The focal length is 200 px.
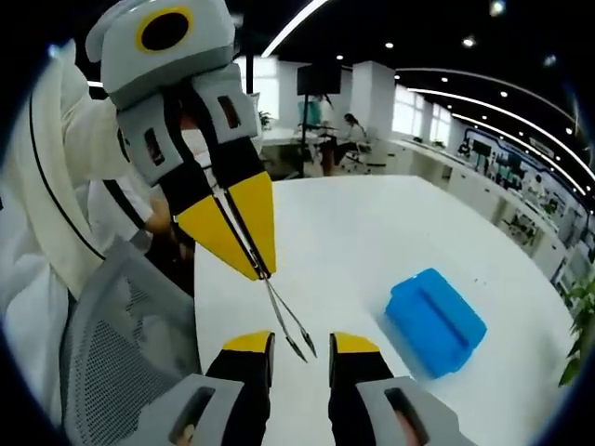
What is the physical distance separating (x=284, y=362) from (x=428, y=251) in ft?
1.37

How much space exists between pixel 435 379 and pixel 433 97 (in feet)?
21.70

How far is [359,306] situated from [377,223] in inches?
11.32

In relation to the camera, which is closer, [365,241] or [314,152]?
[365,241]

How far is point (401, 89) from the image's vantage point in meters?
3.47

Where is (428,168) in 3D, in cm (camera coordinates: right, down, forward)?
(220.0, -119.1, 270.2)

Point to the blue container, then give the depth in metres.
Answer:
(436, 321), 0.259 metres

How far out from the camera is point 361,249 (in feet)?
1.37

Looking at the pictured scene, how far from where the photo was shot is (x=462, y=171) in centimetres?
173.0

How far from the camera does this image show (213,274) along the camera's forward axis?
33.9cm

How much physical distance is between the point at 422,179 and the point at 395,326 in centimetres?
100.6

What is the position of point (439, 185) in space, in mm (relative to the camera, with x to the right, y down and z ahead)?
(2611, -987, 2917)

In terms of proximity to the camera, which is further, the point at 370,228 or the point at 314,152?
the point at 314,152

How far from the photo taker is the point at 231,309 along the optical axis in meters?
0.28

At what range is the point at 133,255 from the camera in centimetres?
20.2

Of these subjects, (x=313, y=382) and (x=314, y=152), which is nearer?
(x=313, y=382)

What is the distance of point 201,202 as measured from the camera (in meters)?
0.08

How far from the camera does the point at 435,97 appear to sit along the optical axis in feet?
11.69
